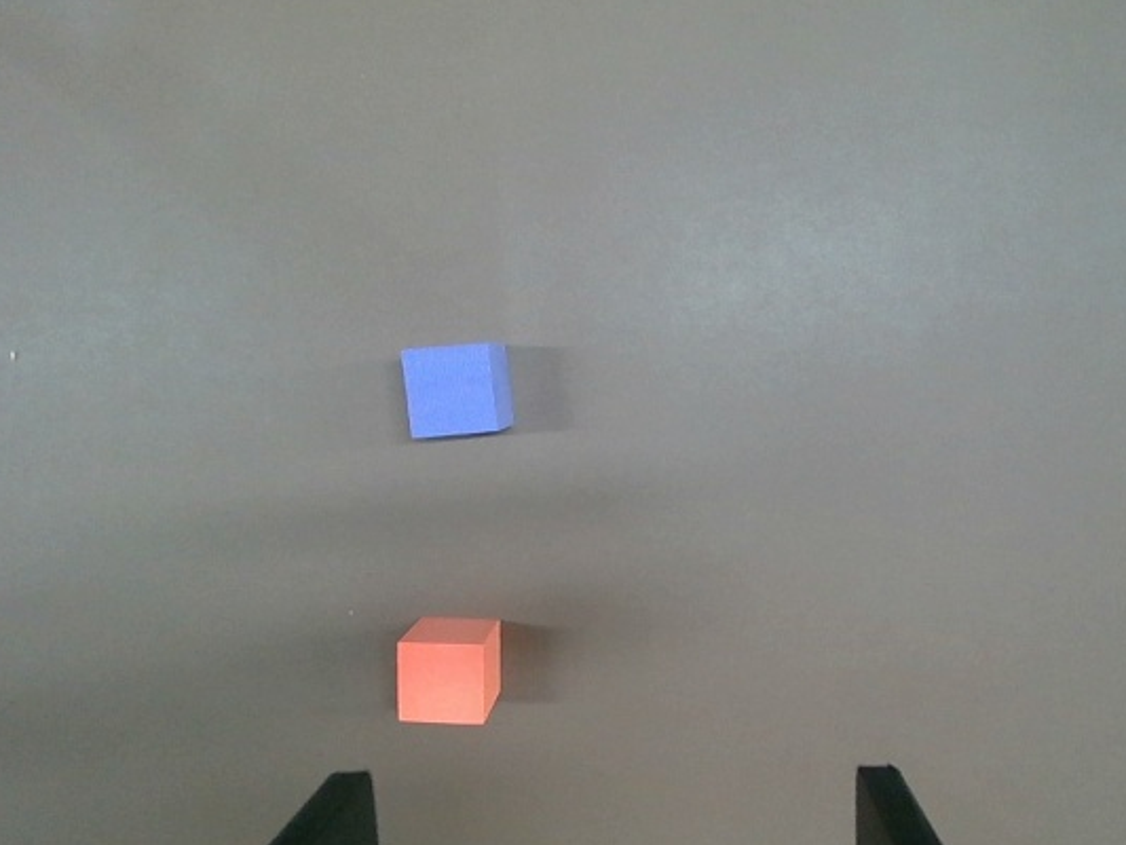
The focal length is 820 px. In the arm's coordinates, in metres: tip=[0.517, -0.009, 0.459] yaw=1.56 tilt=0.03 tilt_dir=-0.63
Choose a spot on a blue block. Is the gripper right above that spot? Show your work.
Blue block: at (457, 385)
Going straight down, the gripper lands at: (660, 480)
Gap right in the picture ≈ -0.134 m
Gap up in the picture ≈ 0.074 m
Picture right, in the arm's axes = (cos(yaw), sin(yaw)) = (cos(1.56), sin(1.56)) = (0.011, 1.000)
Picture up, in the arm's axes = (-sin(yaw), cos(yaw)) = (-1.000, 0.011)
Move = gap right * picture right + gap up * picture up = -0.134 * (0.011, 1.000) + 0.074 * (-1.000, 0.011) = (-0.075, -0.133) m
Goal = tip + move = (0.517, -0.009) + (-0.075, -0.133) = (0.442, -0.142) m
Length of the move = sqrt((-0.075)^2 + (-0.133)^2) = 0.153 m
Lined up (within 0.02 m)? 0.153 >= 0.02, so no
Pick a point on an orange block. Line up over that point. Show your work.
Orange block: at (446, 655)
Going straight down, the gripper lands at: (660, 480)
Gap right in the picture ≈ -0.152 m
Gap up in the picture ≈ -0.117 m
Picture right, in the arm's axes = (cos(yaw), sin(yaw)) = (cos(1.56), sin(1.56)) = (0.011, 1.000)
Picture up, in the arm's axes = (-sin(yaw), cos(yaw)) = (-1.000, 0.011)
Move = gap right * picture right + gap up * picture up = -0.152 * (0.011, 1.000) + (-0.117) * (-1.000, 0.011) = (0.115, -0.153) m
Goal = tip + move = (0.517, -0.009) + (0.115, -0.153) = (0.632, -0.162) m
Length of the move = sqrt(0.115^2 + (-0.153)^2) = 0.191 m
Already lined up (within 0.02 m)? 0.191 >= 0.02, so no
